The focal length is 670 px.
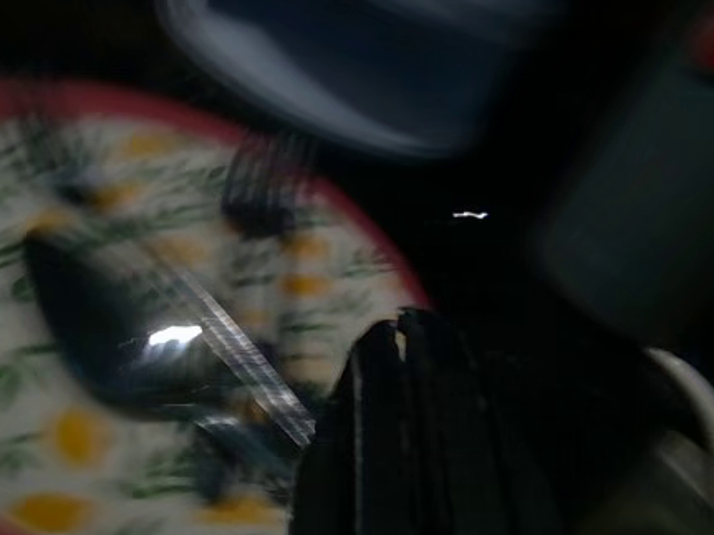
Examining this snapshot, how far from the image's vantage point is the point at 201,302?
8.38 inches

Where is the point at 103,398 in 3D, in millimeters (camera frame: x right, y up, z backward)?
(-67, -34, -177)

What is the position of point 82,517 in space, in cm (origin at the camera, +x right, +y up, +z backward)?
(-6.2, -5.6, -15.2)

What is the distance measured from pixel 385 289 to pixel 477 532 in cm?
18.0

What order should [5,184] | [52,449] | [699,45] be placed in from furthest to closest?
1. [699,45]
2. [5,184]
3. [52,449]

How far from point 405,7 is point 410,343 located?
31.0 centimetres

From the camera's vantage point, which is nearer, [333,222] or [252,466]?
[252,466]

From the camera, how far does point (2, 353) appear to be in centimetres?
17.3

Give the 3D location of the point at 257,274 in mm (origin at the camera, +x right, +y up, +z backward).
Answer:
(-34, -2, -232)

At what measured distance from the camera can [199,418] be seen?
0.185m

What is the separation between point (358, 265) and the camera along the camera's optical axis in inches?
9.90

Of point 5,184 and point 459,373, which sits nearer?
point 459,373

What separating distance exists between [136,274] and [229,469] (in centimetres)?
7.0

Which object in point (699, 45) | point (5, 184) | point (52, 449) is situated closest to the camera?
point (52, 449)

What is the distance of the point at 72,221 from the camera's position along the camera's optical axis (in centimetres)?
21.3

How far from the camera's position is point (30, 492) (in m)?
0.151

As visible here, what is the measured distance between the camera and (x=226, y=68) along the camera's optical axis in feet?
1.319

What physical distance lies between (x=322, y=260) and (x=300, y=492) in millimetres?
172

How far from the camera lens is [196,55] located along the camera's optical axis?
405 millimetres

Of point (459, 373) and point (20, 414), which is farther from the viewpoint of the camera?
point (20, 414)

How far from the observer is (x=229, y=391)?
0.635ft

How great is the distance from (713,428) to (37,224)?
0.338 metres
